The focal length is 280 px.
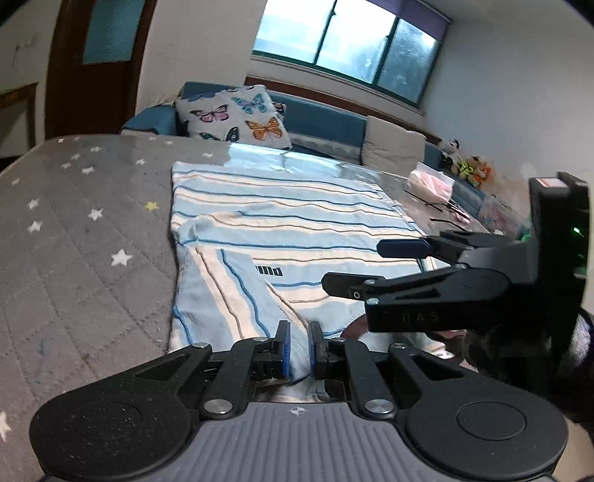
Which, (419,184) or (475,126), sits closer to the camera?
(419,184)

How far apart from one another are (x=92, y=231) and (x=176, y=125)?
4.726 ft

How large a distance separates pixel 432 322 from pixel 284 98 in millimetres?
1975

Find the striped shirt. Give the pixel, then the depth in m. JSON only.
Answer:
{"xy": [282, 237], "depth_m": 0.341}

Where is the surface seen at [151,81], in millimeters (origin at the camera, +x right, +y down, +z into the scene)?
(-1051, -1284, 1456)

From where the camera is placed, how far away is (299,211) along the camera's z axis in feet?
1.322

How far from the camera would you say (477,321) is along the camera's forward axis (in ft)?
0.416

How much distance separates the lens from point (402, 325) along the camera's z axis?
0.484 feet

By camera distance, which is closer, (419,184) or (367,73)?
(419,184)

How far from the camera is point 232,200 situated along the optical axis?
1.232 ft

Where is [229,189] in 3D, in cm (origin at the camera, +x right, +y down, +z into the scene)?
(-10.5, -11.0, 40.2)

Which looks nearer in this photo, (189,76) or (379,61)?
(189,76)

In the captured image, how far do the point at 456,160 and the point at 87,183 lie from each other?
278.1 cm

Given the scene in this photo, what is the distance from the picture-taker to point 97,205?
0.947ft

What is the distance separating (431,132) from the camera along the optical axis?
2.636 metres

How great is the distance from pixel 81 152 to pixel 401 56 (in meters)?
3.244

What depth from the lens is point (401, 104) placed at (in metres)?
2.591

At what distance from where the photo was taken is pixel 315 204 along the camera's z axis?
43.8cm
